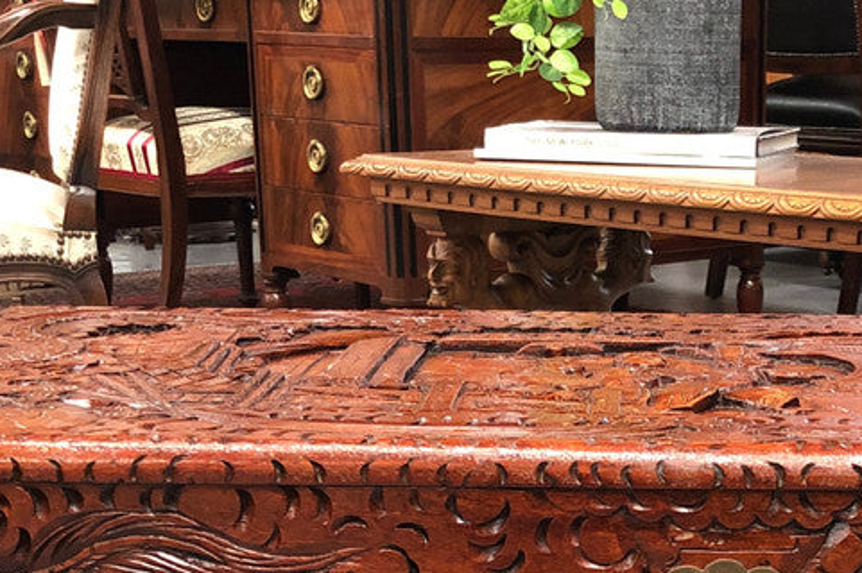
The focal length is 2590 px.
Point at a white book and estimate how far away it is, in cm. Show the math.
Position in the image: (633, 145)
Opposite edges: (479, 145), (796, 147)
Apparent span = sqrt((796 - 479)^2 + (147 - 145)^2) = 317 px
True span: about 29.9 cm
Distance from the camera = focal length * true span / apparent span = 2590 * 29.9 / 317 = 244.3 cm
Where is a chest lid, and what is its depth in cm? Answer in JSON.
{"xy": [721, 407], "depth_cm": 138.5}
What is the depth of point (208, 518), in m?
1.27
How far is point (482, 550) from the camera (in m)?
1.29
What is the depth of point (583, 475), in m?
1.27
